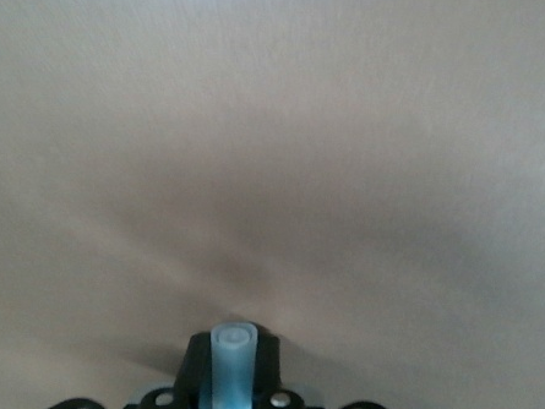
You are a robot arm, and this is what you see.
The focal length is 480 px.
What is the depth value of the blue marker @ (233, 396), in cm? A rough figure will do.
I'd say 14 cm.
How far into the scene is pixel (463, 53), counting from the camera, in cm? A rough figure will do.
It's 14 cm away.
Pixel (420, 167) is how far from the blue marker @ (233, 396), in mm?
Roughly 89 mm in a straight line.
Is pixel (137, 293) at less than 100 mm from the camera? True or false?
False
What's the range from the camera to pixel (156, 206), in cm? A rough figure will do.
Pixel (156, 206) sits about 15 cm away.
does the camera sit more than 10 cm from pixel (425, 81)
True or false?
True
